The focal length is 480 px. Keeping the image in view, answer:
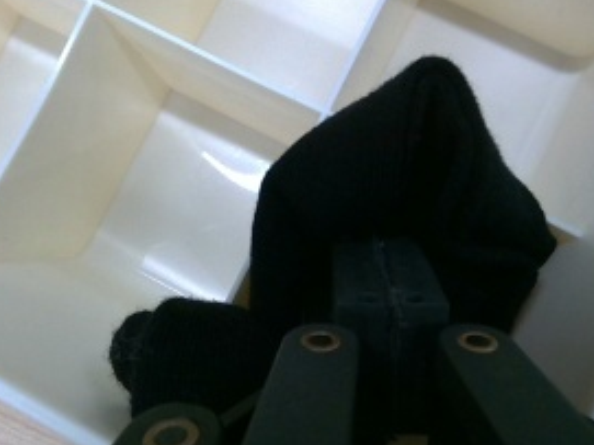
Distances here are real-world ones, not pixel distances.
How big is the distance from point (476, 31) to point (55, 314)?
0.139 meters

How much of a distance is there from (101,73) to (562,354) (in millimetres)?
114

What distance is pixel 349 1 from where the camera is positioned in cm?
15.1

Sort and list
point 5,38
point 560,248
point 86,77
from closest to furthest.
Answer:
point 560,248 → point 86,77 → point 5,38

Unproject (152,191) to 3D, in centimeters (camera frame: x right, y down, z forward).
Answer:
(-4.4, -0.9, 15.1)

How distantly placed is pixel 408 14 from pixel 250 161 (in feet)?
0.213

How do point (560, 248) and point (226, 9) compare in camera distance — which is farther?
point (226, 9)

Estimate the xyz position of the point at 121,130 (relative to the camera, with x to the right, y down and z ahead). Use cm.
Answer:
(-4.9, -2.6, 13.8)

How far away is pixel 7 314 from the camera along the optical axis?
93mm

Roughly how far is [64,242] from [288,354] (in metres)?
0.094

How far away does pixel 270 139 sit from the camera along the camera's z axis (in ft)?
0.487

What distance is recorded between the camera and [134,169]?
0.498 feet

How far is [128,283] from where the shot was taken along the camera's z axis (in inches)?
5.76

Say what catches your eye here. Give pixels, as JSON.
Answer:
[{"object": "black knitted cloth", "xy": [389, 191]}]

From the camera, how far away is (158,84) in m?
0.145

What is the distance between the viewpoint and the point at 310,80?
0.491 ft

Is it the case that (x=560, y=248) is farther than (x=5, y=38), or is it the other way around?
(x=5, y=38)

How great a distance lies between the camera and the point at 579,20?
0.415 ft
